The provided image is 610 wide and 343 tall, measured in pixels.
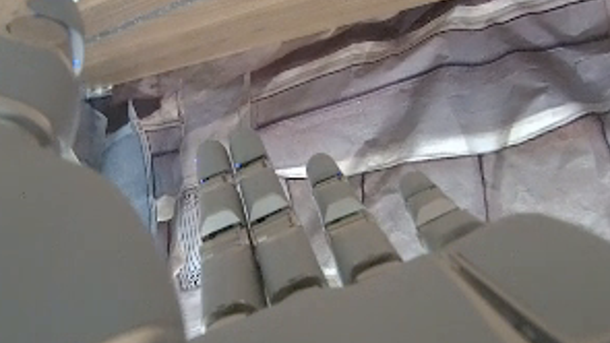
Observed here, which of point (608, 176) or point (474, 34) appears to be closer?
point (608, 176)

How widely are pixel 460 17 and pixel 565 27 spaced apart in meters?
0.13

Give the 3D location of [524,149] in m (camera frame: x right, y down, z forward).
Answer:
(0.290, -0.026, 0.642)

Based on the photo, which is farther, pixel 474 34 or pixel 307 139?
pixel 307 139

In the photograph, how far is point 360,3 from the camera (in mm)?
668

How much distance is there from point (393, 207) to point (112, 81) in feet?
2.35

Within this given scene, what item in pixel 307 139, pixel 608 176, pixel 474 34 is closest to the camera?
pixel 608 176

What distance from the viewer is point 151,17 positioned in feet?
2.14

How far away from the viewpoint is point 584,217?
610 mm

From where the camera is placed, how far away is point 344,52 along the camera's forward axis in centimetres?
75.1

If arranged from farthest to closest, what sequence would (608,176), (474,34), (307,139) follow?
1. (307,139)
2. (474,34)
3. (608,176)

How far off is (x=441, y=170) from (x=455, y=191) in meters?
0.03

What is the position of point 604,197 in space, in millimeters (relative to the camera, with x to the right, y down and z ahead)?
(366, 30, 596)

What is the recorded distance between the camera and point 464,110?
0.67 m

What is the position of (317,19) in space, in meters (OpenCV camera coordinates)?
(0.017, -0.214, 0.724)

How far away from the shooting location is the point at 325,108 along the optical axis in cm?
75.3

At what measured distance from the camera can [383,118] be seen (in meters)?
0.73

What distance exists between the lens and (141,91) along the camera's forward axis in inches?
40.80

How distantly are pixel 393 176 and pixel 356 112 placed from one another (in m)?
0.12

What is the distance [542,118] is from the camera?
24.61 inches

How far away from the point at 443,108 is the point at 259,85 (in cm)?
32.0

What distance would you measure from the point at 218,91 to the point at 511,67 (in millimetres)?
507
